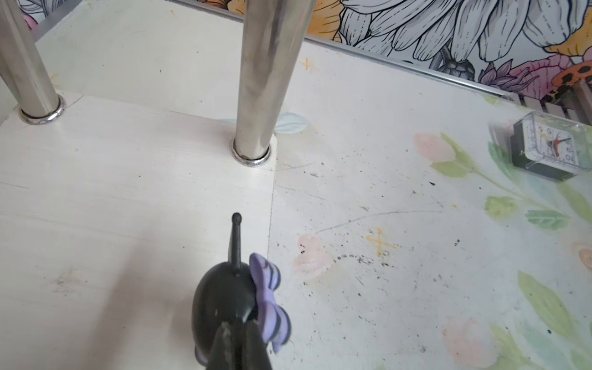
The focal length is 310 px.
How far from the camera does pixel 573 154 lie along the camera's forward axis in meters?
0.386

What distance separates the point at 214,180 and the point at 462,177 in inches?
10.97

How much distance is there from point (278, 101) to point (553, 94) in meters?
0.547

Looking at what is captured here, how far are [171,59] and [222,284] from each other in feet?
1.052

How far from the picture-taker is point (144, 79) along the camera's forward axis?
321mm

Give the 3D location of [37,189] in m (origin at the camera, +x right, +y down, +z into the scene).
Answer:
(-0.163, 0.003, 0.168)

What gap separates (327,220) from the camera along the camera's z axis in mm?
293

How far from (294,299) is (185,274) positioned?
0.105 metres

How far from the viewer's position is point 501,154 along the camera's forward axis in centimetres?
39.9

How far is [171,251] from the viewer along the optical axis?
174mm

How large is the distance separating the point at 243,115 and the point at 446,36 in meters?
0.431

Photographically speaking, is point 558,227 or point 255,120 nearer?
point 255,120

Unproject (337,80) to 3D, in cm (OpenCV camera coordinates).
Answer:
(4.9, -12.4, 40.0)

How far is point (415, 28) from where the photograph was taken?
19.38 inches

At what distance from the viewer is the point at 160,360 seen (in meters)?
0.147

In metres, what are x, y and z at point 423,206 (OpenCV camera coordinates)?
(0.120, 0.018, 0.330)

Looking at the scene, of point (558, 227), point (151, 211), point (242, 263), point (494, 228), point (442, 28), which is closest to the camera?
point (242, 263)

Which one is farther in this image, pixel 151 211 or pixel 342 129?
pixel 342 129

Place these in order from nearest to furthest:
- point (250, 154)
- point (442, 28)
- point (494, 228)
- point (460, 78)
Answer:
point (250, 154) < point (494, 228) < point (442, 28) < point (460, 78)

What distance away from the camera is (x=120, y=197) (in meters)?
0.181

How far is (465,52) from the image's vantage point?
514mm

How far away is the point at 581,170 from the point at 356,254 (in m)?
0.275
